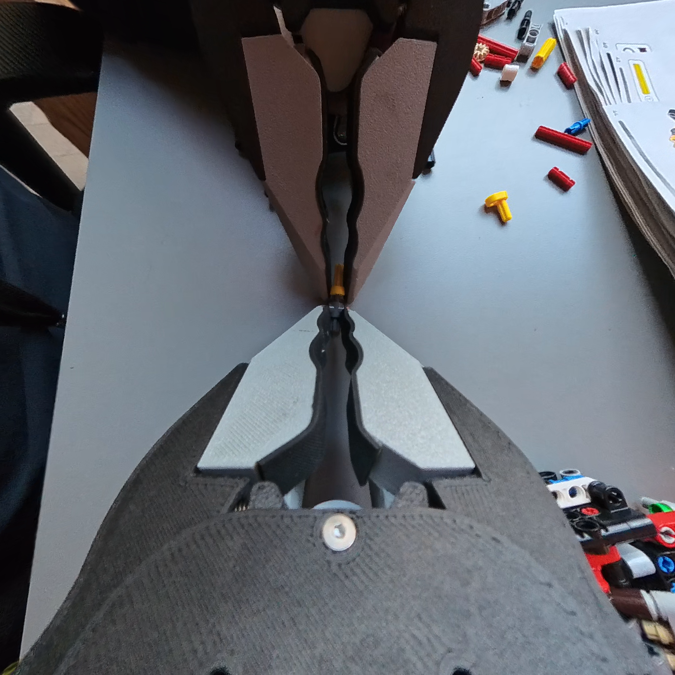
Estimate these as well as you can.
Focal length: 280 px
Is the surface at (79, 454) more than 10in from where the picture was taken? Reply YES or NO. NO.
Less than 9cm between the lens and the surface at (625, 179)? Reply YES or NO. NO.
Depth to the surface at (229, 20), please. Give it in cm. 8.9cm.
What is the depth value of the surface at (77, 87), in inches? 9.2in.
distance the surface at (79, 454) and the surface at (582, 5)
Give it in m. 0.416m.
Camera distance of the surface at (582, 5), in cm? 19.2cm.
